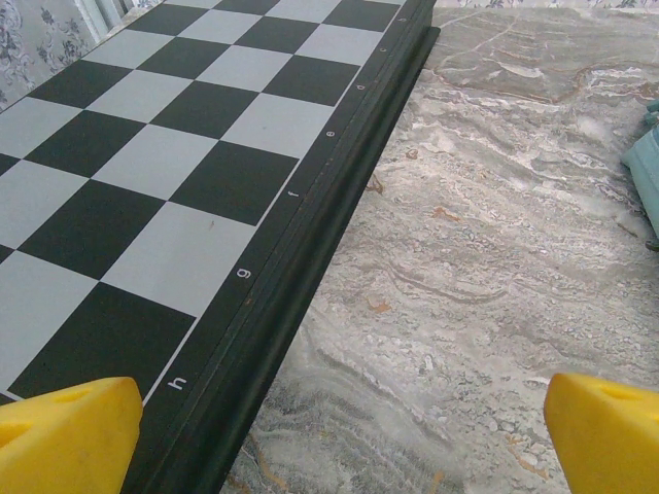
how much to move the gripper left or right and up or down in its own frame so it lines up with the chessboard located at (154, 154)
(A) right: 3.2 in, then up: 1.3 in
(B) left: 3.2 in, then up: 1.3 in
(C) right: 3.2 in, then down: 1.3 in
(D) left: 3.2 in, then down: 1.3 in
B
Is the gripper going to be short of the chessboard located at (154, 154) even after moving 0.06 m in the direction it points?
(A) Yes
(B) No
A
